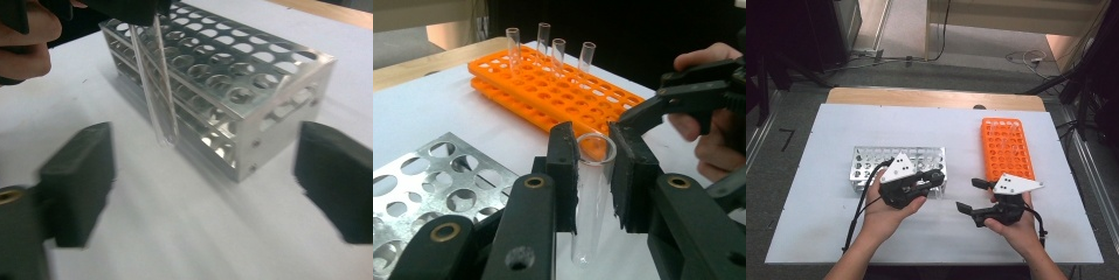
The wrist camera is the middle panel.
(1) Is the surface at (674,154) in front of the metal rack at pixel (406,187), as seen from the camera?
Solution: No.
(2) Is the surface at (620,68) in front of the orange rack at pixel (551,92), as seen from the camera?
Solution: No.
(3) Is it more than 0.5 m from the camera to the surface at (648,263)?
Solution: No.
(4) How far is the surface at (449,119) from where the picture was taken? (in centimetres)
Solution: The range from the camera to the surface at (449,119) is 33.9 cm.
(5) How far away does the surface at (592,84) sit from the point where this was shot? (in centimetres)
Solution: The depth of the surface at (592,84) is 36.8 cm.
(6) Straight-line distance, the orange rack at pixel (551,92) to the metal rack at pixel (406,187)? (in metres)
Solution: The actual distance between the orange rack at pixel (551,92) and the metal rack at pixel (406,187) is close to 0.223 m.
